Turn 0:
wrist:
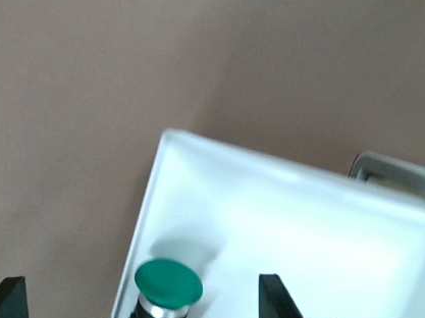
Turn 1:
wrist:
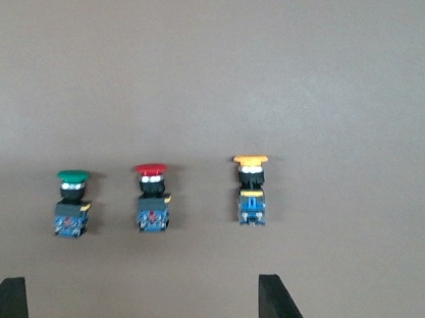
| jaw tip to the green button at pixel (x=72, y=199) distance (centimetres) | 33 |
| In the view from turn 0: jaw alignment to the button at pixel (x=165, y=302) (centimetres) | 1 right, then 3 down |
